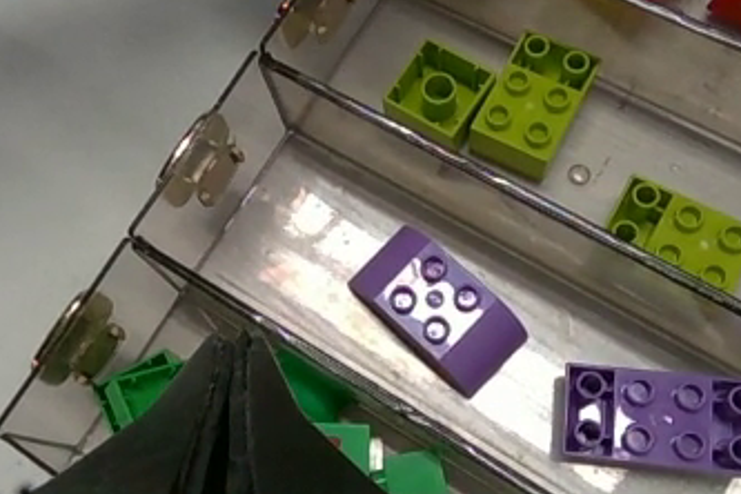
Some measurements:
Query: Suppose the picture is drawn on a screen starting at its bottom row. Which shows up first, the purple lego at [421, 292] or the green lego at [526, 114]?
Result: The purple lego
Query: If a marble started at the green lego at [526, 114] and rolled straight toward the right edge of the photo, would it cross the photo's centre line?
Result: No
